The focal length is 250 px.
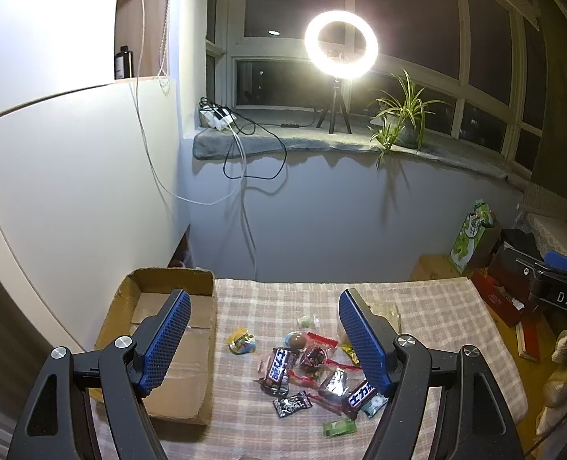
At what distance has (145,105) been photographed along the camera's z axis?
43.9 centimetres

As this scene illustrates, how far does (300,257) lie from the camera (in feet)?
3.033

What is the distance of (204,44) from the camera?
2.339ft

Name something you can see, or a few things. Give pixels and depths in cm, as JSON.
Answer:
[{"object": "cardboard box", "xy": [173, 280], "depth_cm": 40.2}, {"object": "snack", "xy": [279, 365], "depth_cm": 31.0}]

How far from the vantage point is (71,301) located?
0.257 m

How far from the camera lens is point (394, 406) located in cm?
4.9

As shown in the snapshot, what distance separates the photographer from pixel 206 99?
2.646 ft

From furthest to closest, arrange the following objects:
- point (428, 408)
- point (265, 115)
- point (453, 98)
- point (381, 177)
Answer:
1. point (453, 98)
2. point (265, 115)
3. point (381, 177)
4. point (428, 408)

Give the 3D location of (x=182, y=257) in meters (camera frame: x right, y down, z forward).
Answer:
(-0.375, 0.102, 0.853)

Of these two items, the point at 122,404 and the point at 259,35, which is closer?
the point at 122,404

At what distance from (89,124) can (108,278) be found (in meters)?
0.277

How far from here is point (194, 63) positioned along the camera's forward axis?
25.66 inches

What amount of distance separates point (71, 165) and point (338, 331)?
0.502 metres

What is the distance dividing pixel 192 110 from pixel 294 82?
2.640 ft

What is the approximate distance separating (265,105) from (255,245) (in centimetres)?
90.9

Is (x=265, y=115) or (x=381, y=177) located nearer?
(x=381, y=177)

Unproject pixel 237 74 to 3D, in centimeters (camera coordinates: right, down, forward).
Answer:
(-25.2, -90.6, 120.5)

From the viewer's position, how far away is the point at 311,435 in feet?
0.760
